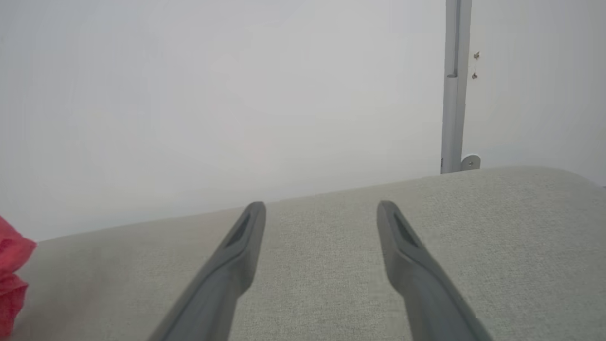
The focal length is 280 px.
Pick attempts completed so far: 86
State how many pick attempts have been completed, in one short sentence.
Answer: 86 pick attempts have been completed.
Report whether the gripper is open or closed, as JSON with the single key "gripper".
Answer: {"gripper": "open"}
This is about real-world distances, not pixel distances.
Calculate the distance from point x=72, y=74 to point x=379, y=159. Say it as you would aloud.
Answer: sixty-two centimetres
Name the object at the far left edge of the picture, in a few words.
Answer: Crumpled red material, possibly cloth
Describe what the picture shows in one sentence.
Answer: Two dark gripper fingers reach over a light grey surface in front of a plain pale wall, with a grey vertical rail towards the right and something red at the left edge.
